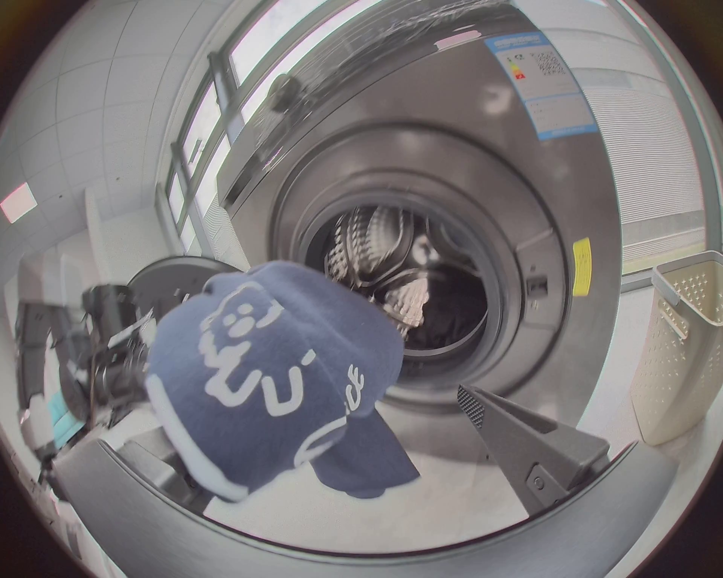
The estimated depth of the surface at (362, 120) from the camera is 6.9 in.
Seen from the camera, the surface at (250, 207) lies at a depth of 13.0 in.
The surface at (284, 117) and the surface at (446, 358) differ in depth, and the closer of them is the surface at (284, 117).
